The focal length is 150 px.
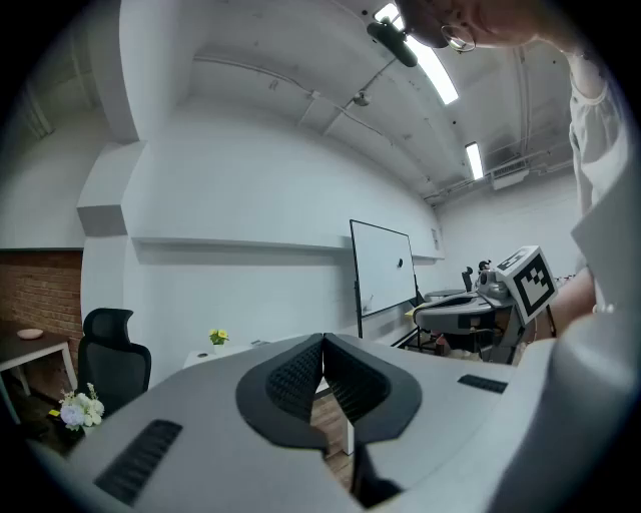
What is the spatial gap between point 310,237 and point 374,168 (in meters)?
1.917

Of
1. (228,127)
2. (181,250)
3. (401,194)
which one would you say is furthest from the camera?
(401,194)

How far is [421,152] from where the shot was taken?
2.270m

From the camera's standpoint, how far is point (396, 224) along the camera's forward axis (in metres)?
2.227

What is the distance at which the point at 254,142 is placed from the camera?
45.80 inches

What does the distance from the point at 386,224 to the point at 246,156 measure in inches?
74.15

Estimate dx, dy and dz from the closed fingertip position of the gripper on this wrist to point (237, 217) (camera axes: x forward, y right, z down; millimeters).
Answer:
(874, -604, -330)

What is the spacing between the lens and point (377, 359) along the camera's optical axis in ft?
0.225

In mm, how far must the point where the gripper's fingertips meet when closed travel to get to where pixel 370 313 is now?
1341

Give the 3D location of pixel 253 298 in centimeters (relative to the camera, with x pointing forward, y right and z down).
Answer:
(108.8, -51.9, 32.2)

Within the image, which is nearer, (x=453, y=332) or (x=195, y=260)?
(x=453, y=332)

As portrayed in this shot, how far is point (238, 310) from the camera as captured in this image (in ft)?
3.313

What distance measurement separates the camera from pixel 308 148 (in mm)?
1531

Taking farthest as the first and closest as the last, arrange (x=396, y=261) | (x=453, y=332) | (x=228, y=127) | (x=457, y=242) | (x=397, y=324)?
1. (x=457, y=242)
2. (x=397, y=324)
3. (x=396, y=261)
4. (x=228, y=127)
5. (x=453, y=332)

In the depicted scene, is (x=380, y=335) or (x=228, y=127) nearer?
(x=228, y=127)

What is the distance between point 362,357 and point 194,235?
44.39 inches

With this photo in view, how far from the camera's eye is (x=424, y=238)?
9.377 ft

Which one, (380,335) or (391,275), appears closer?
(391,275)

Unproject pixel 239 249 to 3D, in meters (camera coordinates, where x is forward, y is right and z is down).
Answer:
(1.095, -0.635, -0.051)

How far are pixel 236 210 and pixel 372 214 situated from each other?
158.9 centimetres

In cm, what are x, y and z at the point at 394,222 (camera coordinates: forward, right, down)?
(220.1, 114.1, -52.6)

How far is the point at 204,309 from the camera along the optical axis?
2.885ft

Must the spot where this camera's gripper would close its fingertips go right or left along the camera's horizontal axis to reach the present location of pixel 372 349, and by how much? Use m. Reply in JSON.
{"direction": "right", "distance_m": 0.023}

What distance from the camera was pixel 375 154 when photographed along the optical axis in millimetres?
2237

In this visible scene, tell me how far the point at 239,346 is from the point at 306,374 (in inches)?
42.95

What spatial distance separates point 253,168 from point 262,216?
0.461 meters

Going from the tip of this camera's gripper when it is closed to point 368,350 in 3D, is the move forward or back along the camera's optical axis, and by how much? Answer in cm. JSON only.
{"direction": "back", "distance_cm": 3.0}
